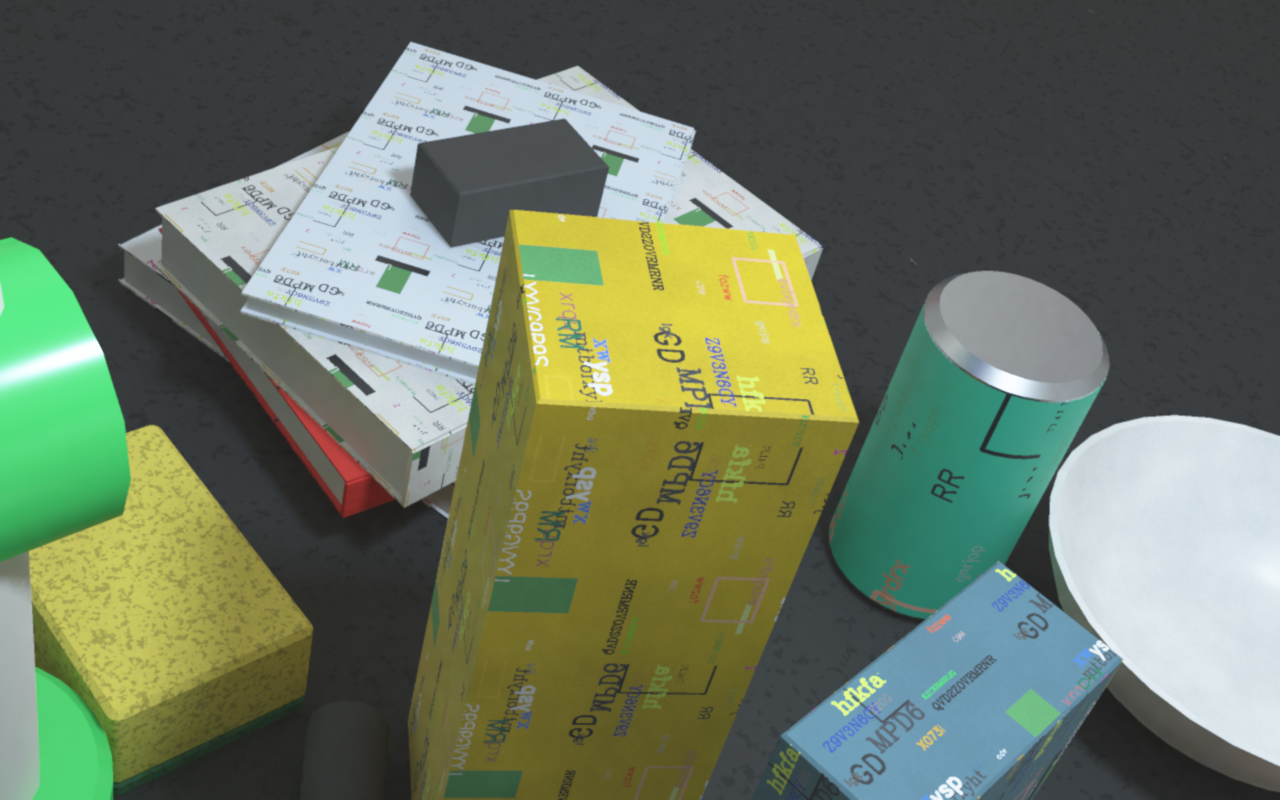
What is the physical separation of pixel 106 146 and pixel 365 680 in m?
0.31

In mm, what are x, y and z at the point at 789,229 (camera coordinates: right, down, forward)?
(62, -70, 673)

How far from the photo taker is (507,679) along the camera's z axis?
413 millimetres

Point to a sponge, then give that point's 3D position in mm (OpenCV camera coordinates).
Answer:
[167,622], at (-142, 67, 492)

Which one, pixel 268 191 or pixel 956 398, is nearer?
pixel 956 398

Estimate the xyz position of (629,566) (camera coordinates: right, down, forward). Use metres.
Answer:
(-0.002, 0.040, 0.389)

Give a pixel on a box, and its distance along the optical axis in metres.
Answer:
(505, 178), 0.597 metres

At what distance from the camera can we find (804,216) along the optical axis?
0.80 m

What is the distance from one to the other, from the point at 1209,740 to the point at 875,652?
0.393ft

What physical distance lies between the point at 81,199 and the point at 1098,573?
44.5cm

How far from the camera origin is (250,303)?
56.4cm

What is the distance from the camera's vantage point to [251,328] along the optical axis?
1.916 feet

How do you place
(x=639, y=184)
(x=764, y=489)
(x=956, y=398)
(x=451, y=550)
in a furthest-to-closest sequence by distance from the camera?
(x=639, y=184), (x=956, y=398), (x=451, y=550), (x=764, y=489)

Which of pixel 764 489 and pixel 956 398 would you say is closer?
pixel 764 489

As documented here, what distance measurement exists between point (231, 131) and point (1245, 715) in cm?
49.7

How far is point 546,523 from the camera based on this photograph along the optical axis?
374mm

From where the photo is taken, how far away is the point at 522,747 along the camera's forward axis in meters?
0.43

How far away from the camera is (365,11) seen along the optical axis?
2.786ft

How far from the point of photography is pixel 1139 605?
64.1cm
